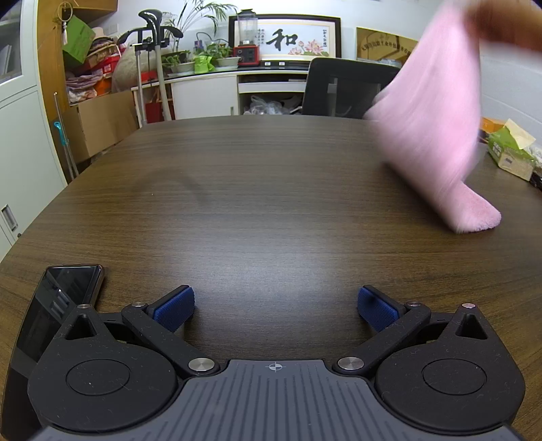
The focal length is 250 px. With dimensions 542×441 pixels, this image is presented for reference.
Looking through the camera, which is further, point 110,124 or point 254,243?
point 110,124

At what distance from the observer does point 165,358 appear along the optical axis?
0.198 feet

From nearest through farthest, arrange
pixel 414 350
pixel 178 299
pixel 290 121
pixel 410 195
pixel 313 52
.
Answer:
pixel 414 350
pixel 178 299
pixel 410 195
pixel 290 121
pixel 313 52

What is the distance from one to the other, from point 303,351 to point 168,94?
1.583 meters

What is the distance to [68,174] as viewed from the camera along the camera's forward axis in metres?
0.895

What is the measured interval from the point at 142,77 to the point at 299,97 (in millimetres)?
1020

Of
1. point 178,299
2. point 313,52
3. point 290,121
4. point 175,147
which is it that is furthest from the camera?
point 313,52

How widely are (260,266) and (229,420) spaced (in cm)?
13.1

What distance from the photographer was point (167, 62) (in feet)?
4.033

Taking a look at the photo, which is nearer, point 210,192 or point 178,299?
point 178,299

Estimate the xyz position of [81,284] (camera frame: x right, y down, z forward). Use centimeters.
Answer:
(-14.2, 3.9, 14.0)

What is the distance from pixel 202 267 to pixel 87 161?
1.355 metres

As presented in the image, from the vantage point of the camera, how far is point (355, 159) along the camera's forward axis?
32.0 cm

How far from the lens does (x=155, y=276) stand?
0.532 ft

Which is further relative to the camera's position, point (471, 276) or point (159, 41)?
point (159, 41)

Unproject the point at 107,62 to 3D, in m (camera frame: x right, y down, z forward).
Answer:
(-1.264, -1.236, 1.240)

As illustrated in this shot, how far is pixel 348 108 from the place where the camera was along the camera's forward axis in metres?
0.999

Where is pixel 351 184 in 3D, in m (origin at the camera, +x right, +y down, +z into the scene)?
(0.080, -0.050, 0.265)

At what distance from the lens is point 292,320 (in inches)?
5.49

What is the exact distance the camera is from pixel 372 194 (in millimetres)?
249

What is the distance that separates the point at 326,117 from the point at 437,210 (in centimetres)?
36.4

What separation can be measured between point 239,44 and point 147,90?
704 mm

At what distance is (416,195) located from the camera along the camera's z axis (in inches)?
9.86
